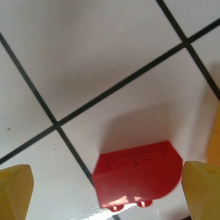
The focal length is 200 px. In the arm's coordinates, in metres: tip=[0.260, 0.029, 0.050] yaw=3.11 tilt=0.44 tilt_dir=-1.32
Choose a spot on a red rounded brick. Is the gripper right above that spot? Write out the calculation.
Red rounded brick: pixel (137, 179)
Spot straight below the gripper: (113, 151)
Offset right in the picture ≈ 0.015 m
Offset up in the picture ≈ -0.010 m
Picture right, in the arm's axes = (cos(yaw), sin(yaw)) = (cos(3.11), sin(3.11)) = (-1.000, 0.032)
Picture up, in the arm's axes = (-sin(yaw), cos(yaw)) = (-0.032, -1.000)
Move = offset right × picture right + offset up × picture up = 0.015 × (-1.000, 0.032) + (-0.010) × (-0.032, -1.000) = (-0.015, 0.010) m
New position = tip + move = (0.260, 0.029) + (-0.015, 0.010) = (0.245, 0.039) m
Distance to move = √((-0.015)² + 0.010²) = 0.018 m
Lined up (within 0.02 m)? 0.018 < 0.02, so yes
